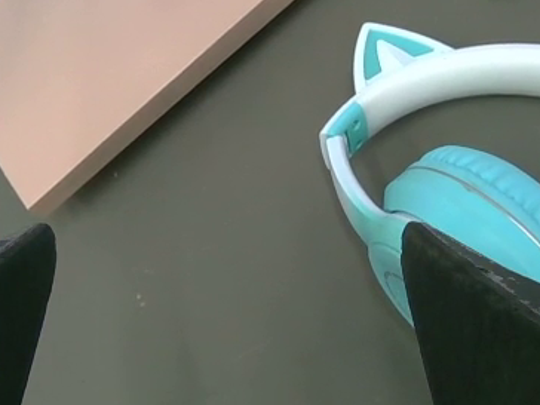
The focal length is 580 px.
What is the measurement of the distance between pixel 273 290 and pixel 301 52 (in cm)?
14.6

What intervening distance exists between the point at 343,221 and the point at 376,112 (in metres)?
0.058

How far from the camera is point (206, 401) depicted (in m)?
0.285

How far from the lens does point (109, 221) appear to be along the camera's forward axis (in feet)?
1.142

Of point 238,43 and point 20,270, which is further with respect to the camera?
point 238,43

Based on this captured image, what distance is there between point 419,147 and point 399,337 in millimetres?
95

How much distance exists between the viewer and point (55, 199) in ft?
1.070

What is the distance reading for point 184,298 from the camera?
1.020 feet

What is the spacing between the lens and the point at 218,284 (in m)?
0.308

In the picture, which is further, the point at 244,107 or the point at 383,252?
the point at 244,107

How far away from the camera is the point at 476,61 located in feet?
0.906

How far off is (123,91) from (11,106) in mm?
85

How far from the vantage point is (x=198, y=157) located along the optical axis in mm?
345

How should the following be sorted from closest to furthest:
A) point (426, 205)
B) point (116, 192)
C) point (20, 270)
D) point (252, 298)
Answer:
point (20, 270)
point (426, 205)
point (252, 298)
point (116, 192)

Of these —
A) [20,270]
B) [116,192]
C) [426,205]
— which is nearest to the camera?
[20,270]

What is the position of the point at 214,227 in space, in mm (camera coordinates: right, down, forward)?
(-31, 14, 322)

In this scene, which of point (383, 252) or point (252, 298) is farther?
point (252, 298)

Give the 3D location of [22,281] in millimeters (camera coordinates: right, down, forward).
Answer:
(-54, 17, 125)

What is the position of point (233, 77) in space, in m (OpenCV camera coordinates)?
(-0.023, -0.078, 0.360)

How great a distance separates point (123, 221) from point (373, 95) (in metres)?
0.164

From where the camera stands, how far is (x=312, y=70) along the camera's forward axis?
342 mm

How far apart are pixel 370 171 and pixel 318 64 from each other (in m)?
0.080

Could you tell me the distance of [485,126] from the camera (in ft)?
0.958
